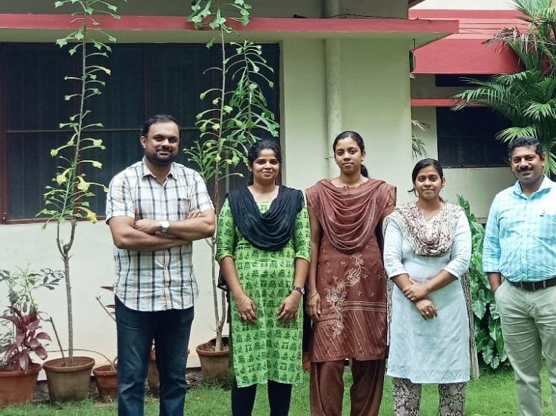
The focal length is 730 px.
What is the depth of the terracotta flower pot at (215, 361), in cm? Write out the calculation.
Opposite edges: (213, 338), (212, 385)
Physical size: about 33.0 cm
Apparent size = sqrt((213 - 212)^2 + (385 - 338)^2) = 47 px
Depth = focal length * physical size / apparent size = 730 * 33.0 / 47 = 512.6 cm
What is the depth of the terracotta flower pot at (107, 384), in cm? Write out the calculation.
Opposite edges: (105, 364), (105, 400)
Physical size: about 24.3 cm
Apparent size = 400 - 364 = 36 px
Depth = focal length * physical size / apparent size = 730 * 24.3 / 36 = 492.8 cm
